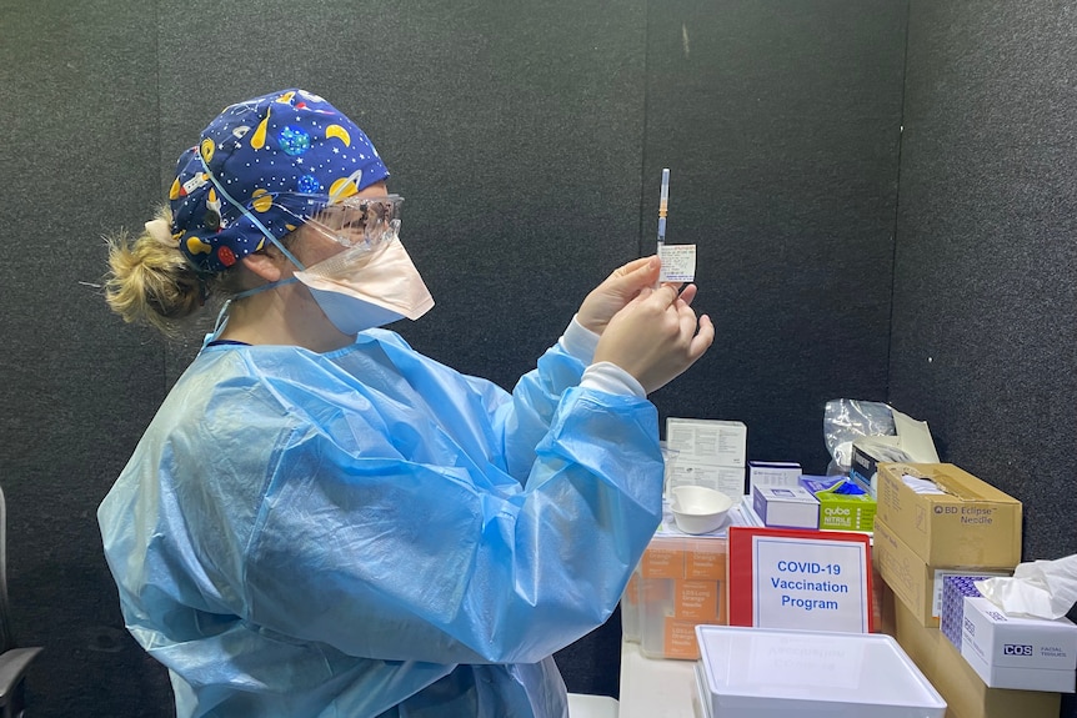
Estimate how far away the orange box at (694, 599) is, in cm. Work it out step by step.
Edges: (673, 601), (718, 601)
True span ≈ 8.3 cm
Span in pixels = 718 - 673 = 45 px
Focal length ≈ 720 px
Distance from the camera = focal length · true span / span in pixels = 720 · 8.3 / 45 = 132.8 cm
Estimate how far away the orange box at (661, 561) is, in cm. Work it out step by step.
Edges: (640, 560), (684, 560)
True span ≈ 8.2 cm
Span in pixels = 684 - 640 = 44 px
Distance from the camera = focal length · true span / span in pixels = 720 · 8.2 / 44 = 134.2 cm
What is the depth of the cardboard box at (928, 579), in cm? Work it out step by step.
Edges: (876, 519), (1012, 570)
True span ≈ 22.2 cm
Span in pixels = √((1012 - 876)² + (570 - 519)²) = 145 px
Distance from the camera = focal length · true span / span in pixels = 720 · 22.2 / 145 = 110.2 cm
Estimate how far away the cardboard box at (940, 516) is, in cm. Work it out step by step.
Edges: (876, 516), (1022, 516)
True span ≈ 21.4 cm
Span in pixels = 1022 - 876 = 146 px
Distance from the camera = focal length · true span / span in pixels = 720 · 21.4 / 146 = 105.5 cm
